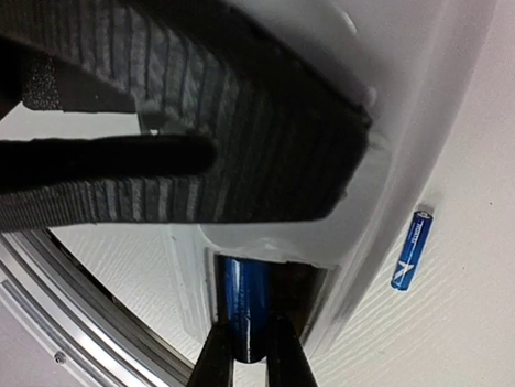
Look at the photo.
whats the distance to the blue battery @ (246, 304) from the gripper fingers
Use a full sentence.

The straight-line distance between the gripper tips and the blue battery @ (246, 304) is 20 mm.

